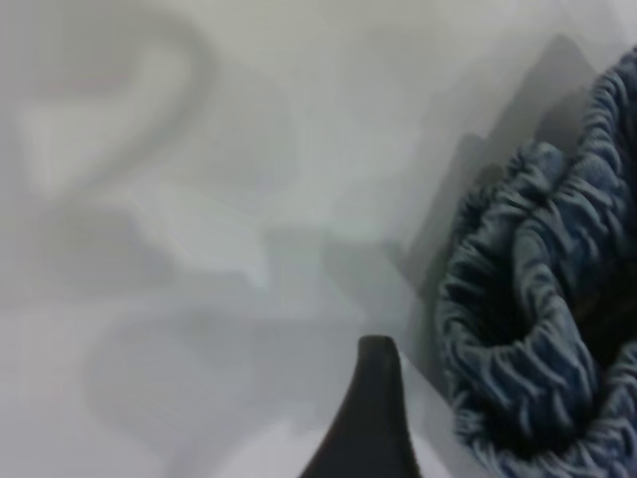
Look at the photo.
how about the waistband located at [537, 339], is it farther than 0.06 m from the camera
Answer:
Yep.
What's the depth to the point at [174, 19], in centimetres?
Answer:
13.6 cm.
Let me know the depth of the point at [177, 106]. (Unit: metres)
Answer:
0.139 m.
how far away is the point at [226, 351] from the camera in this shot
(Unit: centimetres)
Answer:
15.4 cm.
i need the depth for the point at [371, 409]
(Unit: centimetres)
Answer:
9.7 cm.
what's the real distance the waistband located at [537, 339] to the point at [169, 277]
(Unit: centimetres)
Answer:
8.9 cm.
